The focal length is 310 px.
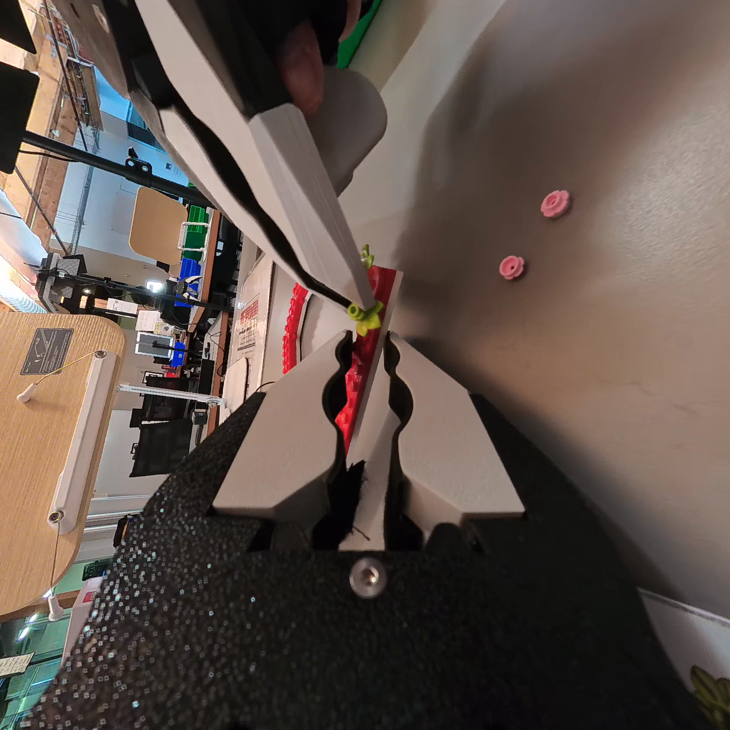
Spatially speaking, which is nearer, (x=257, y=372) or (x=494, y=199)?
(x=494, y=199)

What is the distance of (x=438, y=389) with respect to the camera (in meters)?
0.097

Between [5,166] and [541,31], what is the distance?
2.191 feet

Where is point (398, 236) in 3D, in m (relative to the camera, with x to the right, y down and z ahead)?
(0.019, -0.071, 0.169)

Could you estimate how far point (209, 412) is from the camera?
5.044ft

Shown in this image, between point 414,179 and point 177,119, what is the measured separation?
10.8 centimetres

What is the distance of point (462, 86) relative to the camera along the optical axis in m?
0.142

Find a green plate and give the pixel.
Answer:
(355, 35)

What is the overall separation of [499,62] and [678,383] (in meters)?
0.141

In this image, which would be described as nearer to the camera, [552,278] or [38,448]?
[552,278]

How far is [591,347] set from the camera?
85 mm

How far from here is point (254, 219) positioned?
4.46 inches

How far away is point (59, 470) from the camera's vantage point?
343mm

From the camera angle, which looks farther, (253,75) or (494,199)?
(494,199)

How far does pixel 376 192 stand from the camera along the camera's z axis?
0.195m

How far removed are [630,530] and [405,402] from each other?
0.205 ft

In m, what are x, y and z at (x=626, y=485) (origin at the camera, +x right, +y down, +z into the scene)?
(0.063, 0.029, 0.074)

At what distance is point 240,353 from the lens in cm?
48.2
